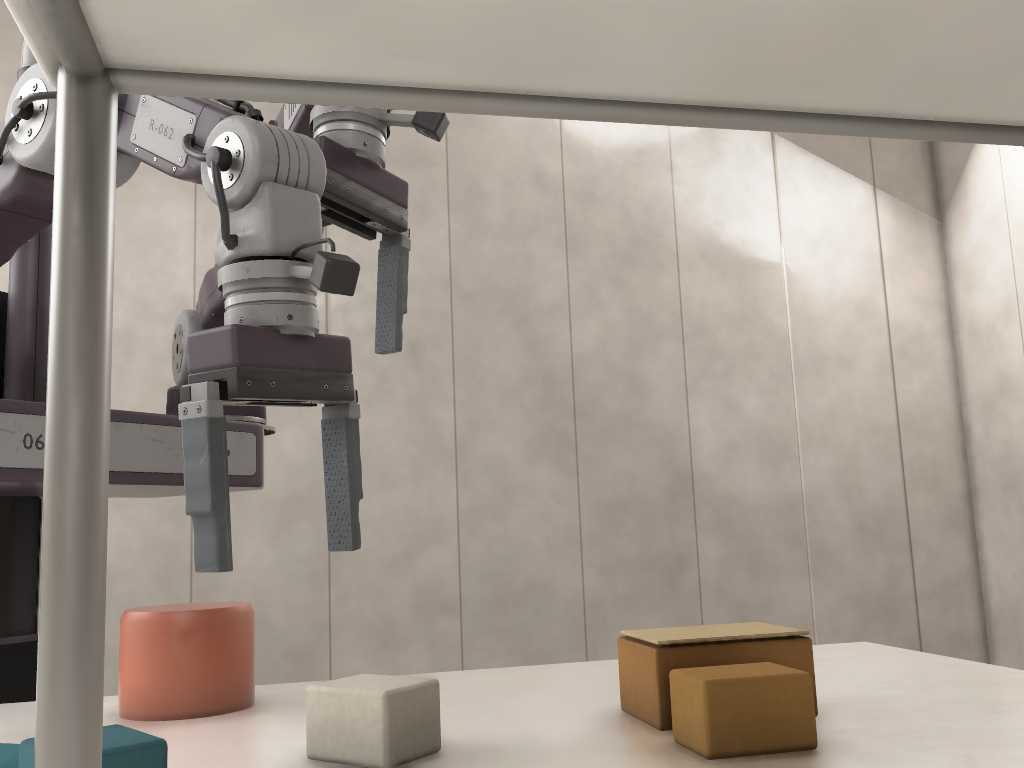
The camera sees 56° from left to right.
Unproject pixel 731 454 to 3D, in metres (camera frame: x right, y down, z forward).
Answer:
(0.560, 0.180, 2.442)

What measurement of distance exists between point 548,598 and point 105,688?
3.263ft

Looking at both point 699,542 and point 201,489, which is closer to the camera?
point 201,489

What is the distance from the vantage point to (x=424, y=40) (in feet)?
1.27

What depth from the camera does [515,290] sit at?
2384 mm

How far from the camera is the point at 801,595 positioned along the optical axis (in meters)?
2.42

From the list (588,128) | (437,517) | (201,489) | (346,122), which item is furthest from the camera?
(588,128)

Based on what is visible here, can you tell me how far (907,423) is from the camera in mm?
2567

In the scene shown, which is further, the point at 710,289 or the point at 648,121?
the point at 710,289

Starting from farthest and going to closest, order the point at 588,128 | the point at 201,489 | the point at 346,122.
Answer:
the point at 588,128 > the point at 346,122 > the point at 201,489

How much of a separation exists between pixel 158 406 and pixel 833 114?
6.378 feet

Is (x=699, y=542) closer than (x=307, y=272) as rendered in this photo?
No

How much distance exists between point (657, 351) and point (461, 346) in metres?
0.51

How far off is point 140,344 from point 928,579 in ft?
6.74

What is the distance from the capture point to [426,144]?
239.3cm

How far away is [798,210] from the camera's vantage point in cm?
259.6

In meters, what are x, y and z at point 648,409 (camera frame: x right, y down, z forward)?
(0.344, 0.064, 2.411)

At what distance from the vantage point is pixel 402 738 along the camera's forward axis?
634 millimetres

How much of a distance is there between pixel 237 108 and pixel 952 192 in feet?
7.95

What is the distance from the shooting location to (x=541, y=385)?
2.36 metres

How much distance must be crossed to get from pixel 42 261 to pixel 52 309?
2.916 feet

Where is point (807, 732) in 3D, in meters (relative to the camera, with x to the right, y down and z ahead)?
(0.194, 0.229, 0.628)

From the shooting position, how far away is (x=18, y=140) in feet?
2.59
